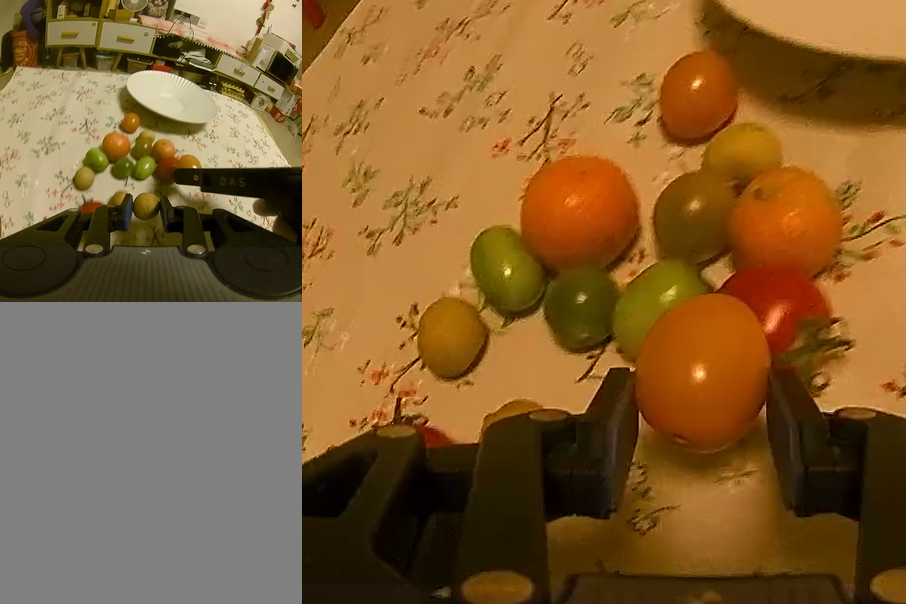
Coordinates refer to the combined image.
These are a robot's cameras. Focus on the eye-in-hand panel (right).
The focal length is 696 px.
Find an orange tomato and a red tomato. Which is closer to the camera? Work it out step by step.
Orange tomato: at (701, 371), depth ≈ 13.9 cm
Red tomato: at (776, 302), depth ≈ 18.8 cm
Depths: 13.9 < 18.8
Answer: orange tomato
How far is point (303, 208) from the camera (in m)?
0.338
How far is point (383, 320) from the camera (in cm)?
27.1
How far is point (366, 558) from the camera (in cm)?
5.6
